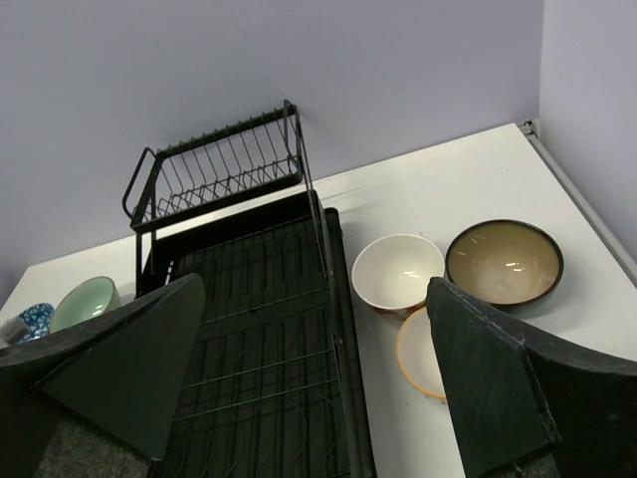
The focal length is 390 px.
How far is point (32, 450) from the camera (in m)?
0.068
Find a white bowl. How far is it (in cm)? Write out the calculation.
Pixel: (392, 271)
Edges: (372, 307), (420, 237)
Size in the image = √((420 - 372)² + (307 - 237)²) = 85 px
True size ≈ 11.1 cm
Depth = focal length × true size / size in the image = 390 × 11.1 / 85 = 50.9 cm
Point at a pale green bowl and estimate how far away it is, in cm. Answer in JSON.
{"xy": [94, 298], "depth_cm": 68.5}
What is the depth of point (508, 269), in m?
0.474
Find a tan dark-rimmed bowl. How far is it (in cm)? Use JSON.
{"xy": [505, 261], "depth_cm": 47.7}
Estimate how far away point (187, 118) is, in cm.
66.1
